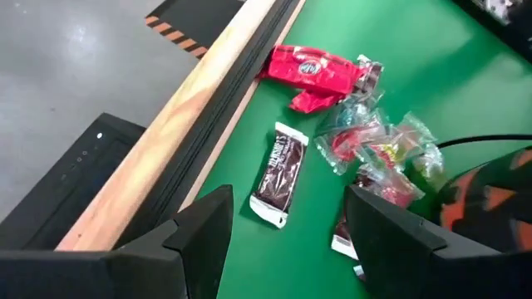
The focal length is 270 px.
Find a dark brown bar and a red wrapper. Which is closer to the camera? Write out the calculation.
Dark brown bar: pixel (278, 174), depth ≈ 19.9 cm
Red wrapper: pixel (316, 70), depth ≈ 22.7 cm
Comparison: 19.9 < 22.7
Closer: dark brown bar
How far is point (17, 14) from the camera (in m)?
1.02
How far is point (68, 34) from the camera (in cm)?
106.0
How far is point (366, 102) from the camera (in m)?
0.24
